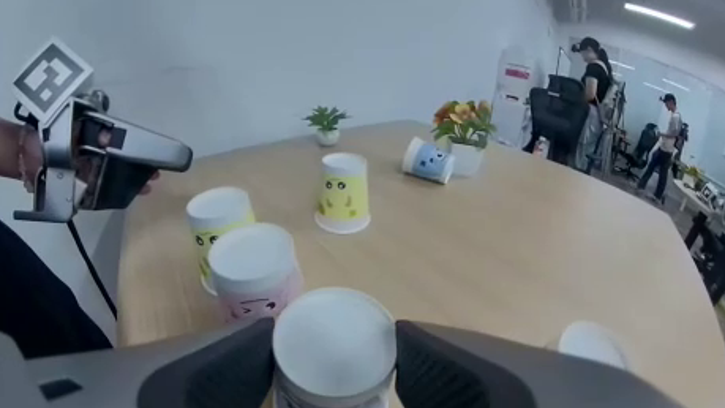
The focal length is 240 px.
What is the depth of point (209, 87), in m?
0.532
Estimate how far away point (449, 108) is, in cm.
42.6
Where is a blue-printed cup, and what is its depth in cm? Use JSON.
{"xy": [424, 158], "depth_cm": 40.6}
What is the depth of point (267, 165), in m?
0.505
